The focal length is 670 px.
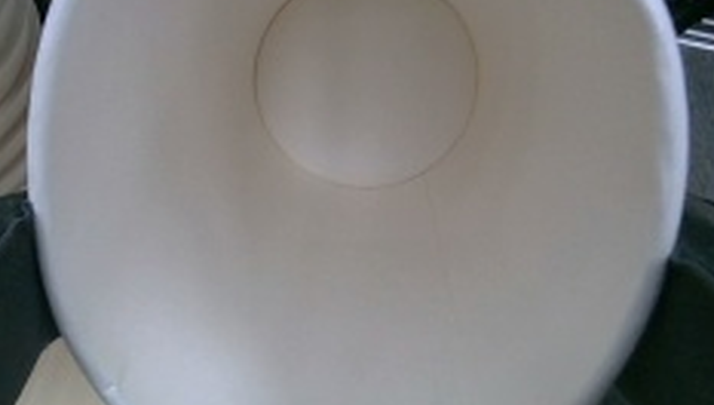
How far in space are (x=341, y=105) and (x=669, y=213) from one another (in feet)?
0.26

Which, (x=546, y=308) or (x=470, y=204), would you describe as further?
(x=470, y=204)

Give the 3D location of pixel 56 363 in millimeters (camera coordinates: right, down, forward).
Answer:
(-104, 57, 220)

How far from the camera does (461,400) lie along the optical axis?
97 millimetres

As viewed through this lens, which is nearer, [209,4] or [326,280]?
[209,4]

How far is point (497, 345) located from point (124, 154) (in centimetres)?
6.0

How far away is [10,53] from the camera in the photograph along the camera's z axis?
163mm

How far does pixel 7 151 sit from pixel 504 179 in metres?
0.14

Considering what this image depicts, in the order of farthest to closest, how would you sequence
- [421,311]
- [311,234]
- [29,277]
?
[311,234]
[421,311]
[29,277]

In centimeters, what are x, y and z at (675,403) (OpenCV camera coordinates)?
(3.4, 2.2, 8.0)

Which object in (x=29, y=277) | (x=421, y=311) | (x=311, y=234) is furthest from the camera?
(x=311, y=234)

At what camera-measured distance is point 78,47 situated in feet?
0.25

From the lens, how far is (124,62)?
8.6cm

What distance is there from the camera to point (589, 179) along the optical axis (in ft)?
0.30

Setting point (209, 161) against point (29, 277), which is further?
point (209, 161)

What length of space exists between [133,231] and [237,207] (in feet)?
0.11

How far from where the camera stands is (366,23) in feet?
0.45

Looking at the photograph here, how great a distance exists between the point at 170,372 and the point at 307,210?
2.25 inches

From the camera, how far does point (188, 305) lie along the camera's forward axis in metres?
0.10

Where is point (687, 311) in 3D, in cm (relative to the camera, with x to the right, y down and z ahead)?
(3.4, 1.1, 7.7)

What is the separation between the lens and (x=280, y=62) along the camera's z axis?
0.14 m

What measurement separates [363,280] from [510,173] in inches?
1.26

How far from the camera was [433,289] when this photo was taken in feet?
0.38
